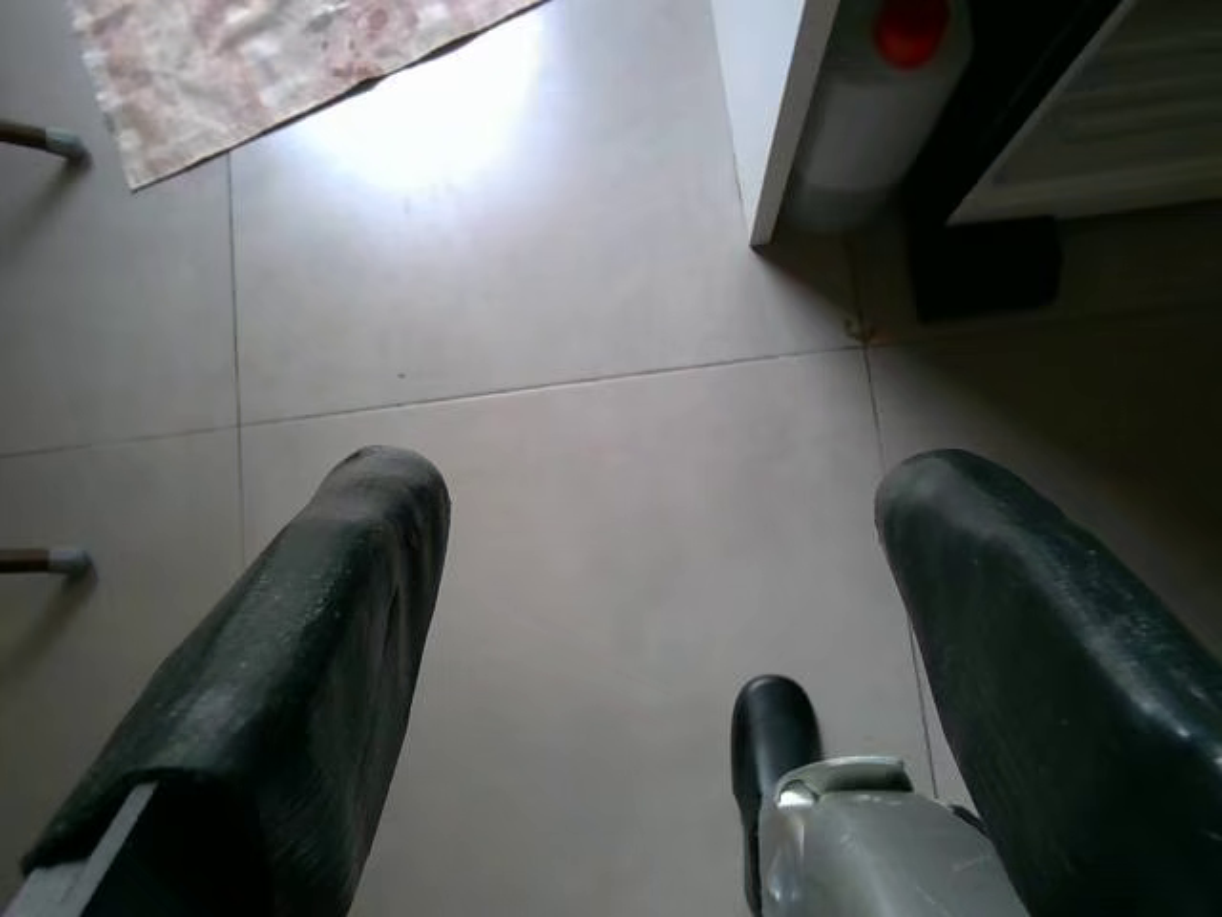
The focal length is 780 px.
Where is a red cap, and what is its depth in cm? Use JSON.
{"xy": [919, 42], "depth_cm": 45.3}
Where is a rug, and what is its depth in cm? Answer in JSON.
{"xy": [193, 75], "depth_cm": 78.2}
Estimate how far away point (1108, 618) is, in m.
0.06
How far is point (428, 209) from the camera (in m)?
0.74
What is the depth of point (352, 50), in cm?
76.2
